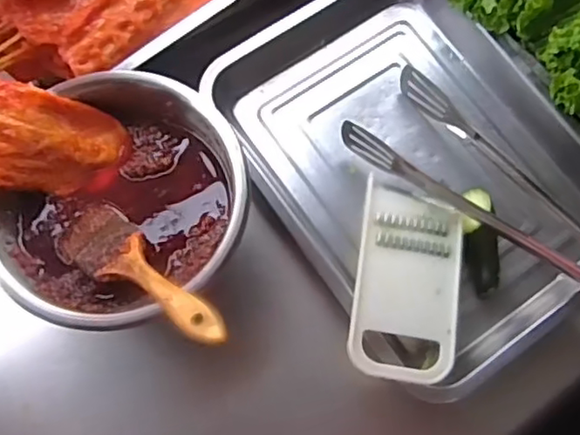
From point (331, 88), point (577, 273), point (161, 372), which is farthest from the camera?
point (331, 88)

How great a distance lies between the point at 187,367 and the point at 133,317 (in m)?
0.097

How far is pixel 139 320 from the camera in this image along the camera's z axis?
45.8 centimetres

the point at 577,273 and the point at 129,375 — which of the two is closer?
the point at 577,273

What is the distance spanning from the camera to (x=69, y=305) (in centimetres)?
47.7

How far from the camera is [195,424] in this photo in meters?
0.528

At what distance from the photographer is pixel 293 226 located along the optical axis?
512 mm

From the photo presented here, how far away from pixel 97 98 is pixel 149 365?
22.2 cm

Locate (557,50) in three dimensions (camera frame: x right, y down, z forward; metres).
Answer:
(0.227, -0.141, 0.520)

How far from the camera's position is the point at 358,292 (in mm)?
490

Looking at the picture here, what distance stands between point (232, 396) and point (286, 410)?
0.156ft

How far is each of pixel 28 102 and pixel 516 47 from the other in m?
0.411

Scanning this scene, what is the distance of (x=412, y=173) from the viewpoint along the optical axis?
1.701 feet

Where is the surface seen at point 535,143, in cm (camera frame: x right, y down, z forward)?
(22.3, -6.7, 55.6)

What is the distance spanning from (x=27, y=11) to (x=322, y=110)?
254mm

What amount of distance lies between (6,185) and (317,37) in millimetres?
300

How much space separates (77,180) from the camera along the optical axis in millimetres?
520

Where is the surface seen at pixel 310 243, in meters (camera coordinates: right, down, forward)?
(0.018, 0.022, 0.511)

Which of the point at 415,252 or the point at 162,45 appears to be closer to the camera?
the point at 415,252

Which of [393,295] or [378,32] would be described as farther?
[378,32]

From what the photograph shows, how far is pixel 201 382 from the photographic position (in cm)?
53.4

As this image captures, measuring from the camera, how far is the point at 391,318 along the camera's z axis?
0.483 metres

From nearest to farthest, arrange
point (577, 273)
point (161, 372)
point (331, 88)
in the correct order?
point (577, 273)
point (161, 372)
point (331, 88)
